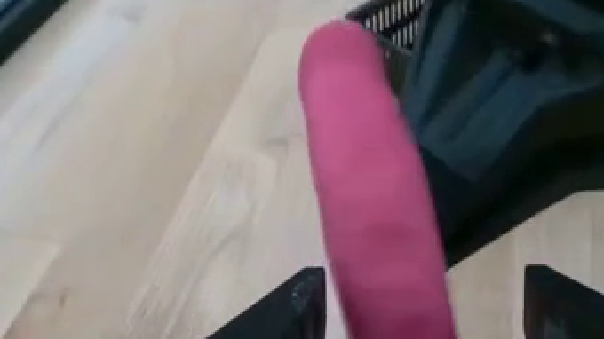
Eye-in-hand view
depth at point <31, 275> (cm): 30.7
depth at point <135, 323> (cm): 28.8
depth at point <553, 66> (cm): 11.9
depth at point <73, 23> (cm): 45.3
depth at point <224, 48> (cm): 43.7
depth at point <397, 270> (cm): 9.2
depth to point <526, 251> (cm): 31.5
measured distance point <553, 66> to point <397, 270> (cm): 6.0
